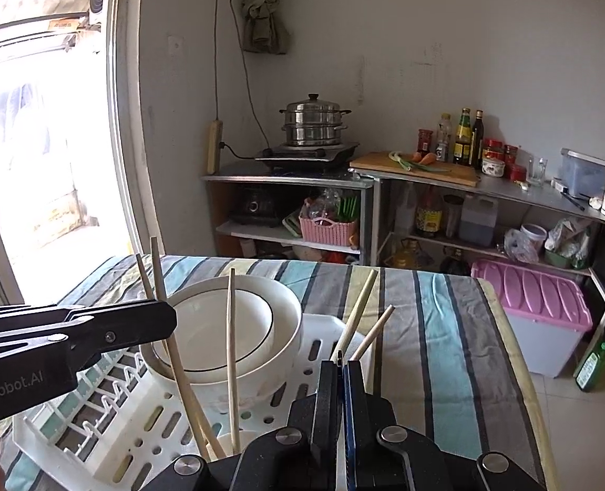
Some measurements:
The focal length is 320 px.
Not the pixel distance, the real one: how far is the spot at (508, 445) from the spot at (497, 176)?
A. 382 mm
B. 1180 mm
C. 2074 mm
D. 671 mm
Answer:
B
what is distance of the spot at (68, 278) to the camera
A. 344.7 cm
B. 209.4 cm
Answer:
B
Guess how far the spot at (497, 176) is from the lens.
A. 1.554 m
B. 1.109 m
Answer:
B
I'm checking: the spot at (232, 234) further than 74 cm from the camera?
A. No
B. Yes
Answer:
B
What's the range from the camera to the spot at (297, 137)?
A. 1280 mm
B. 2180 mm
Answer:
A
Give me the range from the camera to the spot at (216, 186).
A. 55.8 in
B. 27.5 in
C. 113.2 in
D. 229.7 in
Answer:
A
